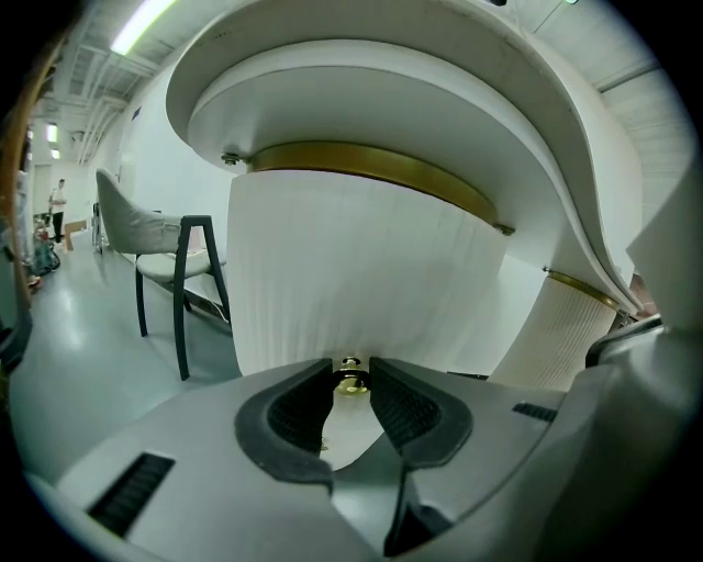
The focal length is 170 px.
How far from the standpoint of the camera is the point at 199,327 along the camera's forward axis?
0.800 metres

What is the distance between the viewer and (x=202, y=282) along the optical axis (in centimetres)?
88.4

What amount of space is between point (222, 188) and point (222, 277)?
18.69 inches

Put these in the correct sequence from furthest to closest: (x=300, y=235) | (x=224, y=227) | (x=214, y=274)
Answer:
(x=224, y=227) > (x=214, y=274) > (x=300, y=235)

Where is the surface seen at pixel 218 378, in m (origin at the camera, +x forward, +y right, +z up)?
(0.569, -0.605, -0.459)

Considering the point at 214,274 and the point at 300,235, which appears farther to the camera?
the point at 214,274

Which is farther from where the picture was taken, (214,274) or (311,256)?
(214,274)

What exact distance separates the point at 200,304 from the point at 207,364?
0.571m

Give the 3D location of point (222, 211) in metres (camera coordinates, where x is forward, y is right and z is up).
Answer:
(0.713, -0.676, 0.351)

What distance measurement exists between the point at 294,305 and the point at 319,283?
0.025 m

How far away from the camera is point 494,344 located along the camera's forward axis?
0.720m

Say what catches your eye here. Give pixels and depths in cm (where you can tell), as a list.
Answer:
- chair [141,224]
- knob [352,383]: 10.3 cm
- drawer [361,274]

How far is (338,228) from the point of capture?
0.103 meters

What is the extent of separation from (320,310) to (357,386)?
0.197ft

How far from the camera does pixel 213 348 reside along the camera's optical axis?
0.710 metres

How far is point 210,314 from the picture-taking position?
37.37 inches

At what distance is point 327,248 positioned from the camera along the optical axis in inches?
4.18

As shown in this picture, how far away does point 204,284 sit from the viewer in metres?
0.888
